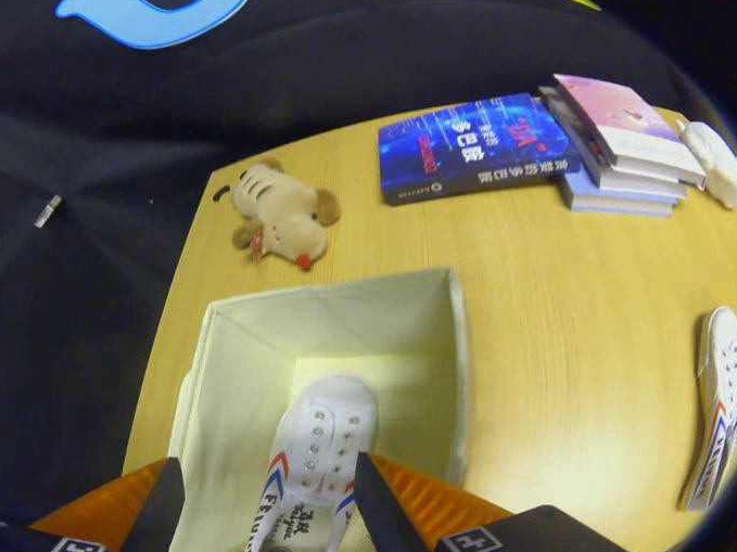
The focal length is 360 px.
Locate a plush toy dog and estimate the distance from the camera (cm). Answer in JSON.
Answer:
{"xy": [283, 212], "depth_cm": 47.5}

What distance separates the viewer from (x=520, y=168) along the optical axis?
15.32 inches

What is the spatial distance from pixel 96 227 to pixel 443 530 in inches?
41.45

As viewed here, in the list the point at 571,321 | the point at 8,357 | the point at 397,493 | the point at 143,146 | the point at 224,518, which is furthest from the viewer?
the point at 143,146

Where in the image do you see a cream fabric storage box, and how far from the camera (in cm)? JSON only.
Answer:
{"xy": [214, 373], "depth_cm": 24.8}

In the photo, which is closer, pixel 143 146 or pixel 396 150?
pixel 396 150

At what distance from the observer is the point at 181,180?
2.702 feet

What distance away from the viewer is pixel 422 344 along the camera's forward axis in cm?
32.9

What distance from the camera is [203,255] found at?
0.60 meters

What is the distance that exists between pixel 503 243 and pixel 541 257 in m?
0.05

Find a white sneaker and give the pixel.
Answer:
(318, 460)

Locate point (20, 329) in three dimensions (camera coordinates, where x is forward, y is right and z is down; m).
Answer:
(0.524, -0.797, 0.114)

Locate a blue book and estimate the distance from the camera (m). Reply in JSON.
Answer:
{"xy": [470, 148], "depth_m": 0.424}

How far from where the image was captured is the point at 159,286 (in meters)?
0.90

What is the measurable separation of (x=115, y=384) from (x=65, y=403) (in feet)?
0.51

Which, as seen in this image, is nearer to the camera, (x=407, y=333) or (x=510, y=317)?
(x=407, y=333)

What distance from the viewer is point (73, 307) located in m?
0.67

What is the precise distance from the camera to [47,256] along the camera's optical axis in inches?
24.81

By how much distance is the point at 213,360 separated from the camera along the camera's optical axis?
0.815 feet

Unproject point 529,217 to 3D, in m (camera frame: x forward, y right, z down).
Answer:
(0.403, 0.201, -0.086)

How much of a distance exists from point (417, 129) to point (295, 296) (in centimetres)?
39.5
